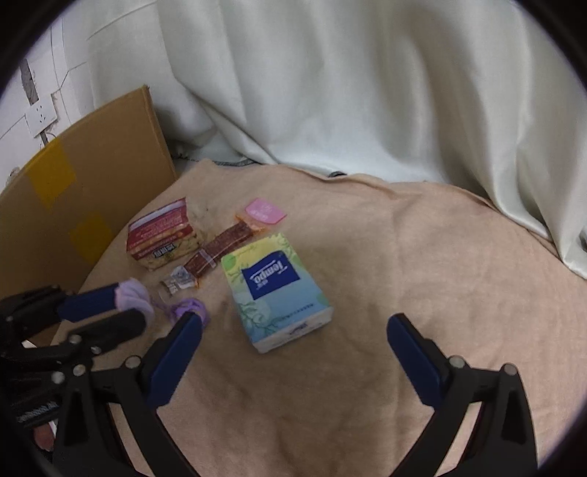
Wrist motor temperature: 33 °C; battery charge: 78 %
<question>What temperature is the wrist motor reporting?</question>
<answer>The wrist motor is reporting 33 °C.</answer>
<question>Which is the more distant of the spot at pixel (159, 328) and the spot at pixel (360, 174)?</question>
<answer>spot at pixel (360, 174)</answer>
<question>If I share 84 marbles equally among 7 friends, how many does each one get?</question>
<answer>Each friend gets 12 marbles.</answer>
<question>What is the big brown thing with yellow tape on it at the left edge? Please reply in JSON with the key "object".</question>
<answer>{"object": "cardboard box"}</answer>
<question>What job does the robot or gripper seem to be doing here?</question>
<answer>Picking up small tabletop items</answer>
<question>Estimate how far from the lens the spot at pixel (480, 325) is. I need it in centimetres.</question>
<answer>11.6</answer>
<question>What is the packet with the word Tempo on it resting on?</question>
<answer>The Tempo packet is resting on a brownish-beige cloth.</answer>
